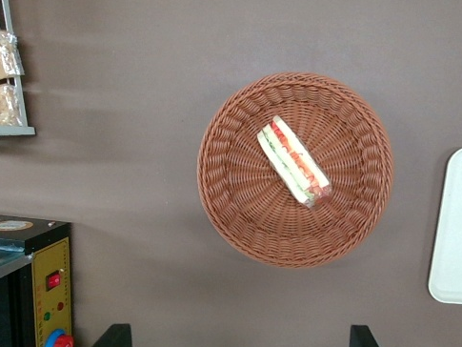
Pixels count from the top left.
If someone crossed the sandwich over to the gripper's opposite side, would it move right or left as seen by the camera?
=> Left.
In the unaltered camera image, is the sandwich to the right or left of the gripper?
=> Right.
